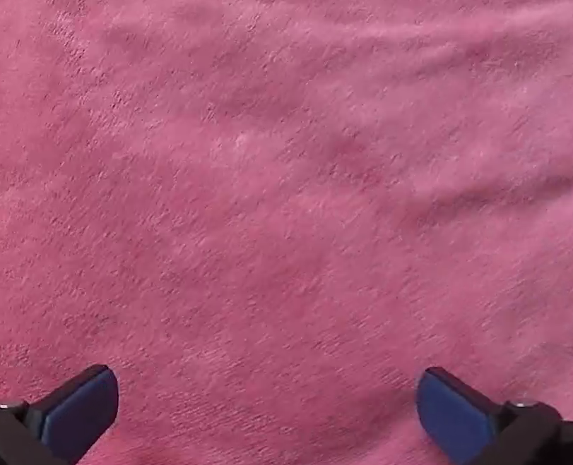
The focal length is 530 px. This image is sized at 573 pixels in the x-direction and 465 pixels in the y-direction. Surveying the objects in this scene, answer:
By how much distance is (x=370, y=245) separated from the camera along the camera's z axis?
17.5cm

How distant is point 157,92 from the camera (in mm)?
201

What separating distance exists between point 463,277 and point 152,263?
10.5cm

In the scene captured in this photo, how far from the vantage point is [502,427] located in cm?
9.8

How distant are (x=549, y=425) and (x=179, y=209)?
13.8cm

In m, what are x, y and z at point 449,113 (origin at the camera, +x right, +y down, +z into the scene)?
(0.061, -0.045, 0.189)

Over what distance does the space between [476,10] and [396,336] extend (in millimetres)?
144

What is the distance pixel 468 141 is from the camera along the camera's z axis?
7.28 inches

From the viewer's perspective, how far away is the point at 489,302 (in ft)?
0.544

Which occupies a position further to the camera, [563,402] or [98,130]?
[98,130]

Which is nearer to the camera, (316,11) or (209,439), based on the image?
(209,439)

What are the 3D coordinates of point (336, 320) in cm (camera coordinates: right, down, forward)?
(1.6, 2.8, 16.7)

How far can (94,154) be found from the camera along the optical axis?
0.191 m

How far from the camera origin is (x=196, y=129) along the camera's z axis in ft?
0.637

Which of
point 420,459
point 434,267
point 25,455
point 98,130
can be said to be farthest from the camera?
point 98,130

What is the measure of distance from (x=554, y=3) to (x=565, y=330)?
15.0 cm

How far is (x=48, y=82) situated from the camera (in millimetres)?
203

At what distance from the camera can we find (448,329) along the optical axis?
0.539 feet

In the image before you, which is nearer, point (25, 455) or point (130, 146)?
point (25, 455)

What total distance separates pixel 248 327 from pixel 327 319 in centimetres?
2.6

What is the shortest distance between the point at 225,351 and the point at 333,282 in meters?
0.042

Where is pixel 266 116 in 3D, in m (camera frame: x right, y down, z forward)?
(-0.007, -0.043, 0.193)

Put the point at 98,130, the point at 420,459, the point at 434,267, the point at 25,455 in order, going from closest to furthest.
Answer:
the point at 25,455, the point at 420,459, the point at 434,267, the point at 98,130
